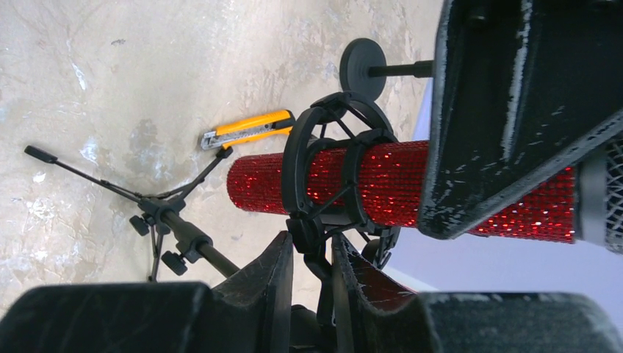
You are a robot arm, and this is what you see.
fingertip approach distance the yellow utility knife located at (256, 128) (inches): 10.4
forward reach from the fingertips to the small stand located at (364, 69) (inches): 16.5
fingertip-to-sparkly red microphone located at (537, 218) lateral offset (inches; count right as positive): +2.9
the small stand located at (364, 69) lateral offset from jaws (inches; count right as positive): +3.2
the sparkly red microphone located at (537, 218) z-depth (inches): 4.0
the yellow utility knife located at (256, 128) lateral side vs the fingertips: left
